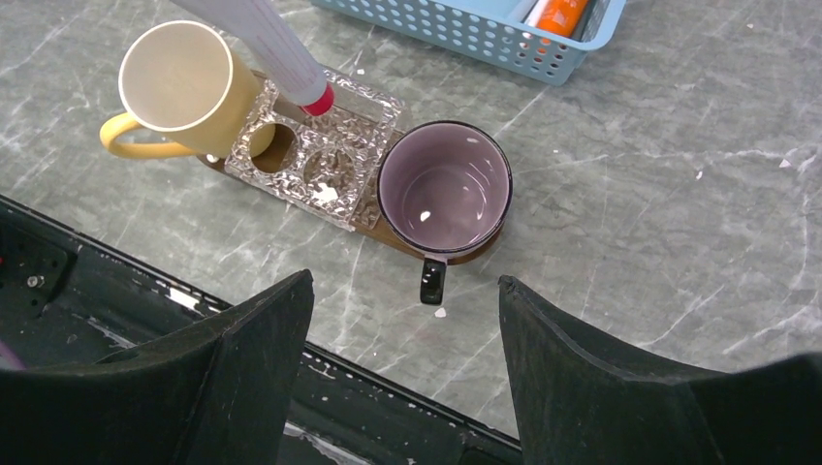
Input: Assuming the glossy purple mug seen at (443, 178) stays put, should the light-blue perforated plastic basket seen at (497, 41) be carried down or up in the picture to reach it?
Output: Down
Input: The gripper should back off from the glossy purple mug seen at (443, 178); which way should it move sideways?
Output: Left
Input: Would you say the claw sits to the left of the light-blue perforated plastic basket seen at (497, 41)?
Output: Yes
